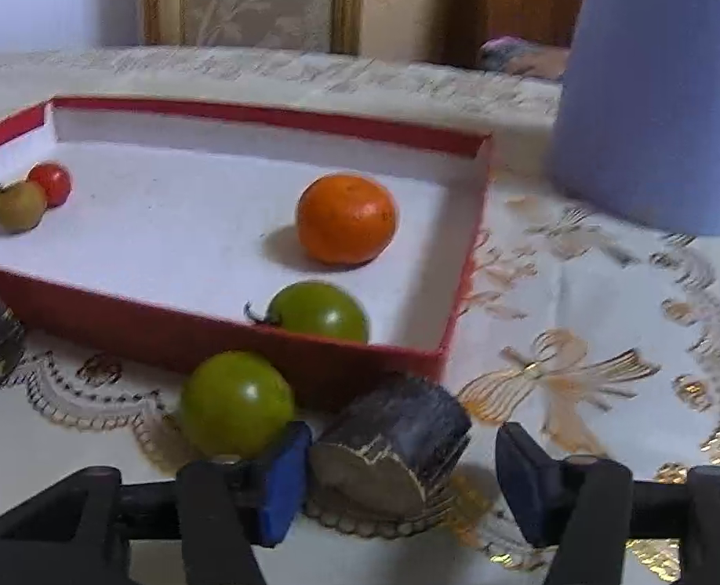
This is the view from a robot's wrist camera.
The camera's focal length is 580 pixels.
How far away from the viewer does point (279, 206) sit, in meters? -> 0.306m
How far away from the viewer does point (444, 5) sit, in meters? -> 1.169m
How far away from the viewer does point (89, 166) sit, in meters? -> 0.352m
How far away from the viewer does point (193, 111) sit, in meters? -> 0.356m
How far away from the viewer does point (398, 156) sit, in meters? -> 0.332m
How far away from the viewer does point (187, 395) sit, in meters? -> 0.166m
